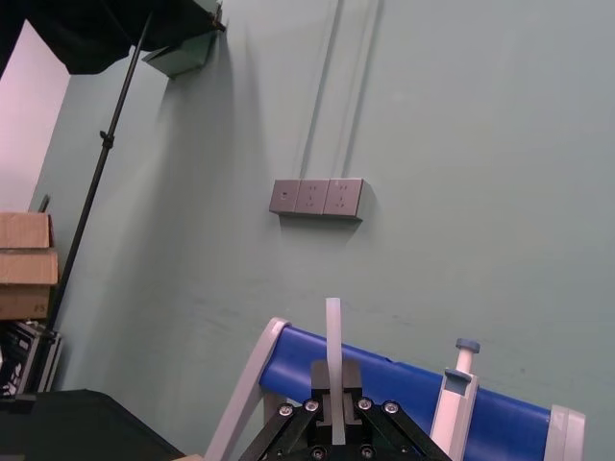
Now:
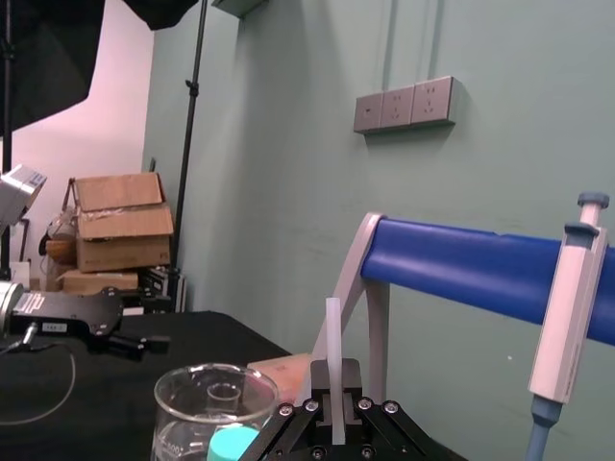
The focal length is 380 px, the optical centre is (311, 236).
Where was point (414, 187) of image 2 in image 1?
[321, 274]
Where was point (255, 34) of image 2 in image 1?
[183, 96]
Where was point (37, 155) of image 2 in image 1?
out of view
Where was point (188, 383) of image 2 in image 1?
out of view
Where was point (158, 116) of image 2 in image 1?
[62, 152]
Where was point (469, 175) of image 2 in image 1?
[371, 270]
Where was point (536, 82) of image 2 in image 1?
[430, 198]
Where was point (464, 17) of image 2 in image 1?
[376, 130]
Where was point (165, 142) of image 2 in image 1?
[66, 181]
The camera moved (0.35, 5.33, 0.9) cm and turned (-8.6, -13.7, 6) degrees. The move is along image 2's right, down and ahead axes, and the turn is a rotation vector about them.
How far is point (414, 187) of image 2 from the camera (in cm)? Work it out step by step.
Same point in image 1: (321, 274)
Lens distortion: small
With the camera's turn undone = (321, 274) rotated by (8.6, 13.7, -6) degrees = (415, 211)
Parallax in y = 211 - 187 = 24 px
Pixels from centre = 211 - 236 = -25 px
Depth = (focal length × move down - pixels from centre × move ahead) / parallax = (380 × 5.33 - (-25) × 0.9) / 24 = (2025.4 - (-22.5)) / 24 = 2047.9 / 24 = 85.3 cm
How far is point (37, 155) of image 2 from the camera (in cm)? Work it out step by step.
Same point in image 1: out of view, so can't triangulate
Estimated depth ≈ 228.6 cm
